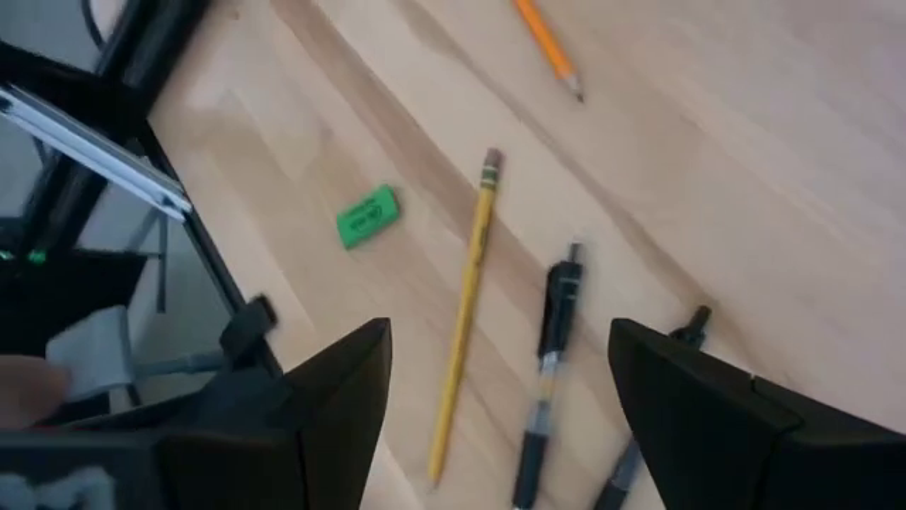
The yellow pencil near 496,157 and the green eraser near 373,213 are 3 inches apart.
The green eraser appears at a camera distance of 11 inches.
